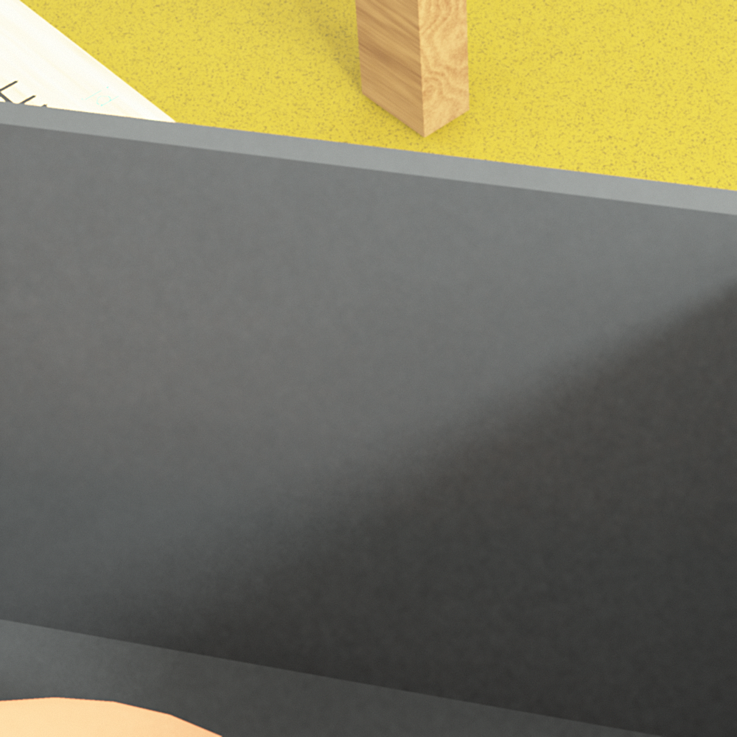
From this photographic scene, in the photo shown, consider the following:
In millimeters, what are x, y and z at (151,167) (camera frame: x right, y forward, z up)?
(-52, 495, 48)

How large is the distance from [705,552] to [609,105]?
5.032 feet

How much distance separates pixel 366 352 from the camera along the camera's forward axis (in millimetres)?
526

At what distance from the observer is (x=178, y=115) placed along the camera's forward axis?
2.074 meters

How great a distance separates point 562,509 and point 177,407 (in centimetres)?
10.8

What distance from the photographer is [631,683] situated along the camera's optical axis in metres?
0.605

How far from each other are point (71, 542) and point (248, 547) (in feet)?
0.192

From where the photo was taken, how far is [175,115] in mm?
2074

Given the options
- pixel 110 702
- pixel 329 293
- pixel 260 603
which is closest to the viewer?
pixel 329 293

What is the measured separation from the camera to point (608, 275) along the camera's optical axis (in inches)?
19.08

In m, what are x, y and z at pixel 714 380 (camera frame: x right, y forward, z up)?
(0.084, 0.502, -0.003)

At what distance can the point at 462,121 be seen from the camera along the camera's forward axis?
2.043 m

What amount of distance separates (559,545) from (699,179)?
1.445 meters

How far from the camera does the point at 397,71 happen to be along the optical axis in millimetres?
1998

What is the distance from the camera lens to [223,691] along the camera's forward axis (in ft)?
2.106

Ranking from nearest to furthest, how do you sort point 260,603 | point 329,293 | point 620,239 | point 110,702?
point 620,239, point 329,293, point 110,702, point 260,603

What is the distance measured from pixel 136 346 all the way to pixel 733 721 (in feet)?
0.692

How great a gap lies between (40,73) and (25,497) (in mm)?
297

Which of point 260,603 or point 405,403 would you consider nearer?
point 405,403

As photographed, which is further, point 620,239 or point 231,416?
point 231,416

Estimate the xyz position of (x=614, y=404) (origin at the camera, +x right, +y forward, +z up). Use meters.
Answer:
(0.062, 0.518, -0.009)

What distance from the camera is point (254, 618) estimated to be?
629 mm

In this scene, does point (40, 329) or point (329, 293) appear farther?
point (40, 329)
